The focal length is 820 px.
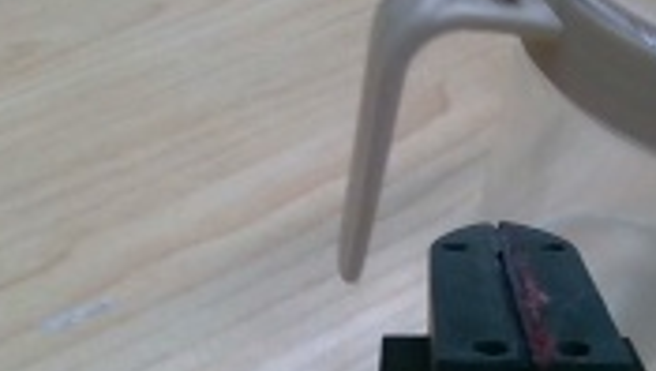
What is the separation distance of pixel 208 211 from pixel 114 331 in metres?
0.04

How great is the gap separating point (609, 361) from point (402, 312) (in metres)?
0.12

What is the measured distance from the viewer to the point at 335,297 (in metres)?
0.20

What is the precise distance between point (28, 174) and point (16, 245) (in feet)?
0.09

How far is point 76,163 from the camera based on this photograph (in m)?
0.24

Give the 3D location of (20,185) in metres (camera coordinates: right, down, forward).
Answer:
(-0.082, 0.001, 0.229)

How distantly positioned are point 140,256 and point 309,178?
53 millimetres

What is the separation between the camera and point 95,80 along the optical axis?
0.27 meters

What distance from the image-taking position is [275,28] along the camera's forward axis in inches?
11.78

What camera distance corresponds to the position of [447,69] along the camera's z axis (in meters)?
0.28

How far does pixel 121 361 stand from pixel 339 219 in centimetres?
7.0

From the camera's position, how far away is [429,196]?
0.23 meters

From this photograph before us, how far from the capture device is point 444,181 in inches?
9.40

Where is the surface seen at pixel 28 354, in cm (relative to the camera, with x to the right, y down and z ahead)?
(-6.6, 3.8, 18.6)

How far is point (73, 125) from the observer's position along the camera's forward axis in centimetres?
25.0

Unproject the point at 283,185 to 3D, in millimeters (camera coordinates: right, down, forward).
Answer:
(-12, 0, 233)

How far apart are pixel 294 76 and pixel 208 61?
0.03 meters

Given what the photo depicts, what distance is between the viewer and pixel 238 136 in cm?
25.0
